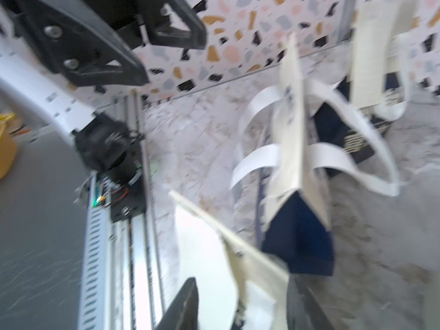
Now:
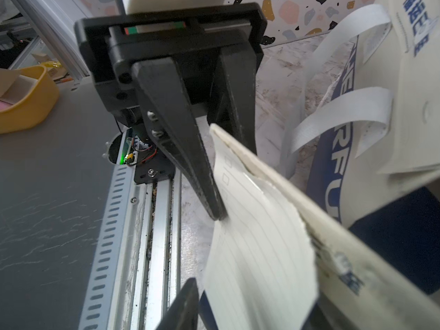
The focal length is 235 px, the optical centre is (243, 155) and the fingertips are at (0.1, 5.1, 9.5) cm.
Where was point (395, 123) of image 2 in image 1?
[281, 169]
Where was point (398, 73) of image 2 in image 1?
[283, 136]
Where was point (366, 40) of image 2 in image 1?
[275, 106]
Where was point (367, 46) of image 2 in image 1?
[275, 109]
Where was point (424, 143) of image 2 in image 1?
[285, 181]
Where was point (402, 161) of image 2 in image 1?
[279, 192]
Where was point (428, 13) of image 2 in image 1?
[294, 103]
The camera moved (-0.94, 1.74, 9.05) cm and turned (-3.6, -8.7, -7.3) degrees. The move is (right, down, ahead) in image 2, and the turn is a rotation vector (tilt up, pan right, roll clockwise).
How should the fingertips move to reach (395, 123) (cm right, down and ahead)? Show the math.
In image 1: (281, 169)
Lens distortion: small
Corrected for the turn = (281, 169) rotated by (3.6, 8.7, 7.3) degrees = (317, 162)
Shift in x = 317 - 395 = -78 px
Pixels from centre = 317 - 243 = 74 px
Depth = (focal length × move right - pixels from centre × move ahead) / shift = (235 × (-0.94) - 74 × 9.05) / (-78) = (-220.9 - 669.7) / (-78) = -890.6 / (-78) = 11.4 cm
Right of the camera ≈ 7.4 cm
Down from the camera ≈ -1.4 cm
From the fingertips = (right, down, depth) - fingertips = (7.4, -1.4, 11.4) - (0.1, 5.1, 9.5) = (7.3, -6.5, 1.9) cm
Between the fingers? no
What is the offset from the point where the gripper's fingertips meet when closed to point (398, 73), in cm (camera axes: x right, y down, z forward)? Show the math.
In image 1: (283, 136)
Lens distortion: small
Corrected for the turn = (283, 136) rotated by (3.6, 8.7, 7.3) degrees = (325, 128)
Shift in x = 325 - 398 = -73 px
Pixels from centre = 325 - 243 = 82 px
Depth = (focal length × move right - pixels from centre × move ahead) / shift = (235 × (-0.94) - 82 × 9.05) / (-73) = (-220.9 - 742.1) / (-73) = -963 / (-73) = 13.2 cm
Right of the camera ≈ 8.7 cm
Down from the camera ≈ -4.3 cm
From the fingertips = (right, down, depth) - fingertips = (8.7, -4.3, 13.2) - (0.1, 5.1, 9.5) = (8.6, -9.4, 3.7) cm
Between the fingers? no
